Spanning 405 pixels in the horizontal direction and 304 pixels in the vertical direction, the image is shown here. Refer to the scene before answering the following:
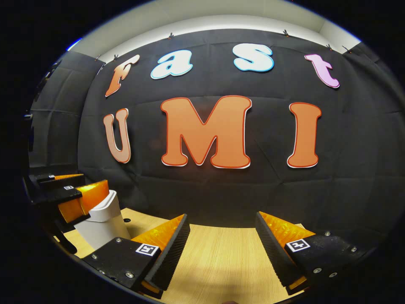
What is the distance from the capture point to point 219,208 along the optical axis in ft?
1.787

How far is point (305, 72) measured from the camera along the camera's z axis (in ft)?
1.192

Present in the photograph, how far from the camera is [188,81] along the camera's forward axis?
504mm

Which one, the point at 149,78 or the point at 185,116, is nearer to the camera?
the point at 185,116

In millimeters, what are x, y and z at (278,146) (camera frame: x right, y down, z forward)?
(278, -26, 439)

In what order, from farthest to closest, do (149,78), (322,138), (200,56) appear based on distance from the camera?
1. (149,78)
2. (200,56)
3. (322,138)

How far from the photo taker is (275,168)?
1.487 feet

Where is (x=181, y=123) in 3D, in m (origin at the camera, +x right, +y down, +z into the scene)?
(-0.083, -0.126, 0.511)

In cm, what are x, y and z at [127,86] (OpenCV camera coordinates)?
(-43.7, -42.2, 59.3)

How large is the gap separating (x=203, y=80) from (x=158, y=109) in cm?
23.7

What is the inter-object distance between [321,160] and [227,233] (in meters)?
0.570

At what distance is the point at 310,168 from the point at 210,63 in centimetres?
66.6

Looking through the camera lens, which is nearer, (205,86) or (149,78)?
(205,86)

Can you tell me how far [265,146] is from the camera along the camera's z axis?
1.482ft

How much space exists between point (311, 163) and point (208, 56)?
2.312 feet

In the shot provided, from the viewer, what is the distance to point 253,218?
51.9 cm

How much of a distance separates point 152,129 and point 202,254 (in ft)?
2.058

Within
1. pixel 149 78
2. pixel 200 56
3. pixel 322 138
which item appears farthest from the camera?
pixel 149 78

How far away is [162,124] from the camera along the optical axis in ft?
1.774

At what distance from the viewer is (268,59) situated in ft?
1.344

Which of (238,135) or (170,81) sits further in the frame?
(170,81)

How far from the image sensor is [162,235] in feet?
0.307

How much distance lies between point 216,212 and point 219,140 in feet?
1.206
